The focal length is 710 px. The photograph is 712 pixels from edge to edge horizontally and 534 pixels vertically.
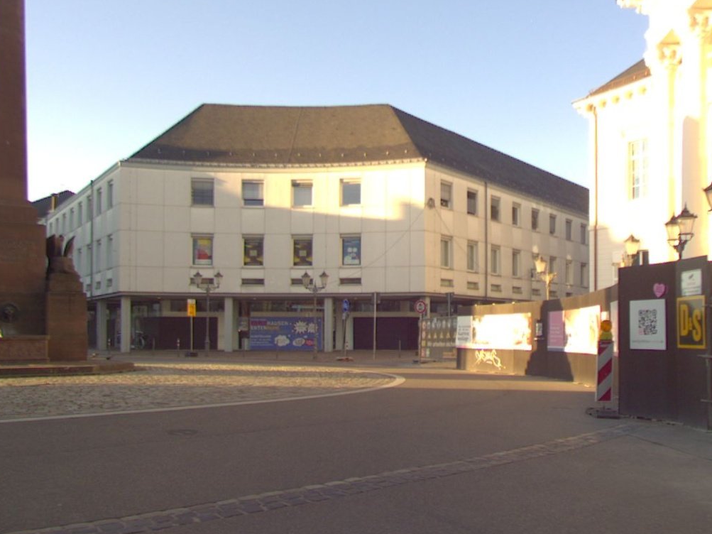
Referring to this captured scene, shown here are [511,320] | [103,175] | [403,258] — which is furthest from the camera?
[103,175]

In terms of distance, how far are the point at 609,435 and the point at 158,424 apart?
625 centimetres

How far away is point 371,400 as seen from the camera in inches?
525

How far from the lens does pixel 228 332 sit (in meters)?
46.1

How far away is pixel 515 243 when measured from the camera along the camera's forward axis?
5256 centimetres

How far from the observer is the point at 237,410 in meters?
11.6

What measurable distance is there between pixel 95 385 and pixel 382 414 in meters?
7.70

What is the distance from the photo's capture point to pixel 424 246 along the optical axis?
4359 cm

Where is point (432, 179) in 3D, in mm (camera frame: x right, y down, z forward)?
(4924, -5328, 44724)

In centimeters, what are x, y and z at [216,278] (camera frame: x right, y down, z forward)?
(-722, 58, 3778)

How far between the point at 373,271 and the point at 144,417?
34265 millimetres

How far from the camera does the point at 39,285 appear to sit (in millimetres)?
19749

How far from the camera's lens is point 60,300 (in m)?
19.4

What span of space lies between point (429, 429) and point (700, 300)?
443cm

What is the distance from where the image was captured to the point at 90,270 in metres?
51.2

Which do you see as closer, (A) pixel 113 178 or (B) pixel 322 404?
(B) pixel 322 404

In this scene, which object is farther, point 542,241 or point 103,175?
point 542,241

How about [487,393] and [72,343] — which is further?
[72,343]

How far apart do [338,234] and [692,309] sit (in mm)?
35798

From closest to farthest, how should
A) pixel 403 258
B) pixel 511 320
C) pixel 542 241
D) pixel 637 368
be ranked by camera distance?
pixel 637 368 → pixel 511 320 → pixel 403 258 → pixel 542 241

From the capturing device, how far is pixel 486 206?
4965 cm

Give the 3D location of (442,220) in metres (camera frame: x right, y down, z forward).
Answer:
(5.59, -2.86, 45.24)

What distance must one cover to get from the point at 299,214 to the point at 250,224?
322cm
